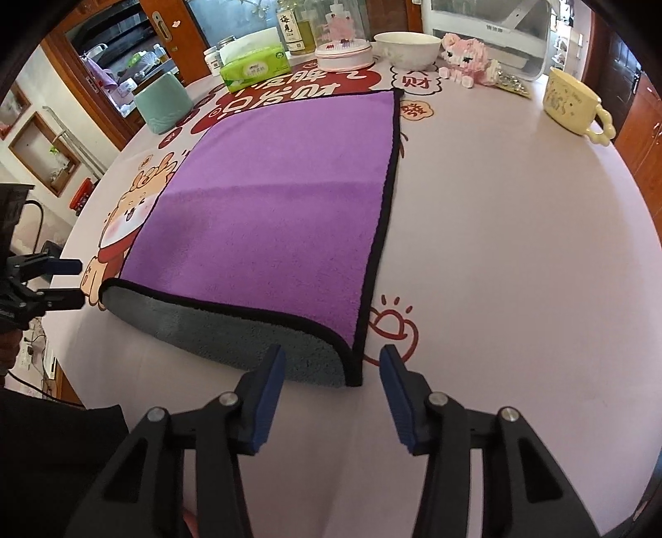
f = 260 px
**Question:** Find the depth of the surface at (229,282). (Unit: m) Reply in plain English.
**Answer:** In this image, the depth of the surface at (229,282) is roughly 0.190m.

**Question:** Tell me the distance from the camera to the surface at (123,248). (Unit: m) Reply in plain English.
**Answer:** The depth at the surface at (123,248) is 0.255m.

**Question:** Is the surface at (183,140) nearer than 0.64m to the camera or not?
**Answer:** yep

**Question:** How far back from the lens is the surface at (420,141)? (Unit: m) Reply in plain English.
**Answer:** From the lens, the surface at (420,141) is about 0.216m away.

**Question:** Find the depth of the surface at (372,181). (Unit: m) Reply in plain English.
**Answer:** From the lens, the surface at (372,181) is about 0.201m away.

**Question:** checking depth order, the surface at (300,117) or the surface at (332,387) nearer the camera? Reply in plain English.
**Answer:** Looking at the surface at (300,117) and the surface at (332,387), the camera sits closer to the surface at (332,387).

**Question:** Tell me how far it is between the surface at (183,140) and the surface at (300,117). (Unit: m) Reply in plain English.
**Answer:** As the crow flies, the surface at (183,140) to the surface at (300,117) is 0.236m.

